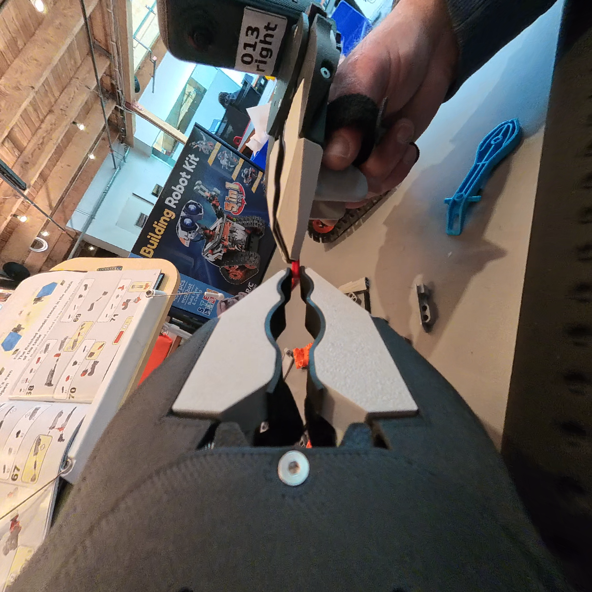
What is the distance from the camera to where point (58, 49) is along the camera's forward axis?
3.398 m

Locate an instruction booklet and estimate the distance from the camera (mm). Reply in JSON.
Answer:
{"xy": [64, 336], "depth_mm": 321}

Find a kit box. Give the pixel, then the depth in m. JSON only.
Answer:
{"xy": [205, 208], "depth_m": 0.454}

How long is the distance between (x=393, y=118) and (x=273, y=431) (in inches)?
11.52

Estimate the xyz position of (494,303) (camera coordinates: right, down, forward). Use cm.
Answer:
(13.0, 0.5, 16.3)

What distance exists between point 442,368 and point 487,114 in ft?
0.765

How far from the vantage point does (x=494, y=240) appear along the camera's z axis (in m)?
0.179

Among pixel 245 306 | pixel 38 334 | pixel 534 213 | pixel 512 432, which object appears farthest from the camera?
pixel 38 334

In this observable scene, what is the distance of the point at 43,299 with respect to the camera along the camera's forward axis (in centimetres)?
36.2

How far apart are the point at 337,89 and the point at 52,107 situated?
6481 millimetres

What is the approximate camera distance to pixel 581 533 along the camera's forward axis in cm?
9.3

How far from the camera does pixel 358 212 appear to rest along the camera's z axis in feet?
1.068

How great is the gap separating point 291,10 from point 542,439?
0.919 ft

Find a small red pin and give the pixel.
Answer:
(295,273)

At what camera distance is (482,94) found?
0.240 meters

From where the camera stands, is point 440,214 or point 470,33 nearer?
point 470,33

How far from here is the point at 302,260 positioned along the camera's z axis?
40.5cm

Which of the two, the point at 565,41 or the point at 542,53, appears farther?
the point at 542,53

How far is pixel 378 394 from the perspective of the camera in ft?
0.220

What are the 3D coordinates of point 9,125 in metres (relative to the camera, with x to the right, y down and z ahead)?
(-3.707, -2.206, 3.216)
